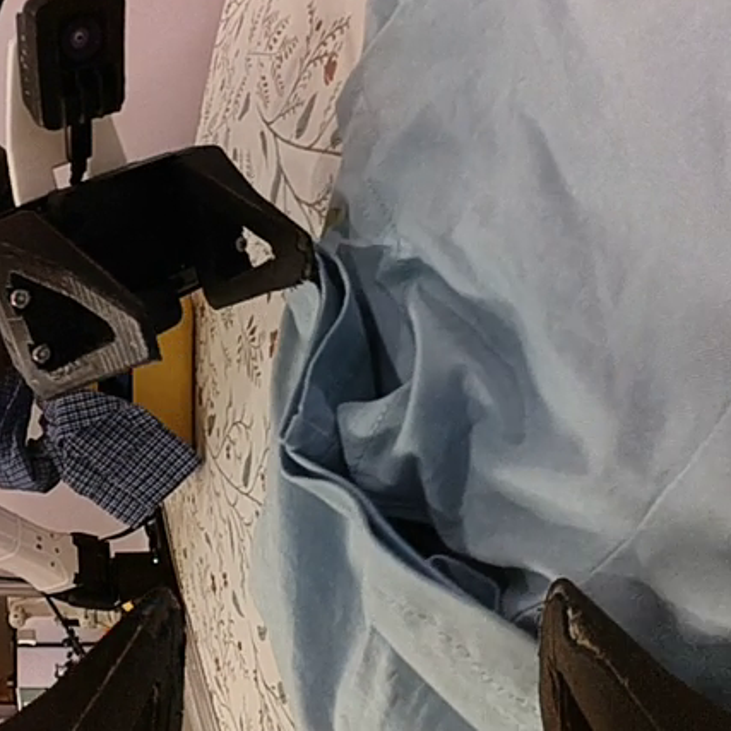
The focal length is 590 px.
From the end effector fingertips to the blue cloth located at 100,444 it is 40.6 cm.
